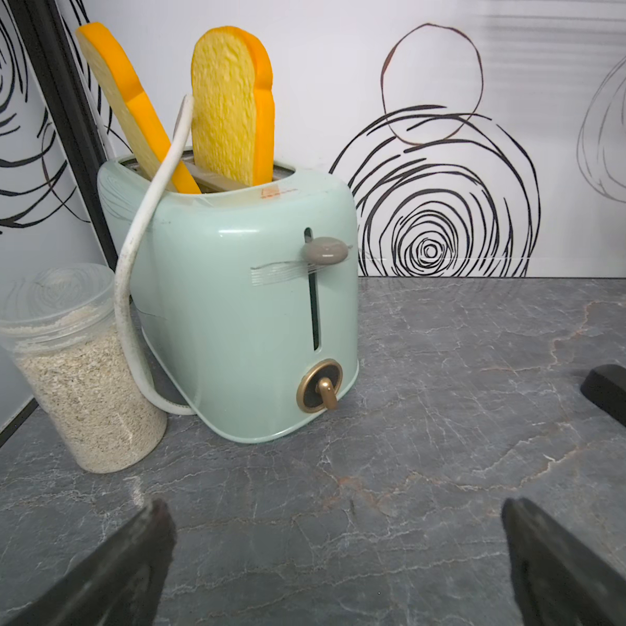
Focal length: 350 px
Query: Would you say the end effector should go up or down, in its camera view, to point directly at the mint toaster?
(A) down (B) up
Result: B
Query: To grab the mint toaster, do I steer left or right?
(A) left (B) right
Result: A
Query: Give the lateral move that would center the gripper on the plastic jar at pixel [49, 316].
(A) right by 15.5 cm (B) left by 15.5 cm
Result: B
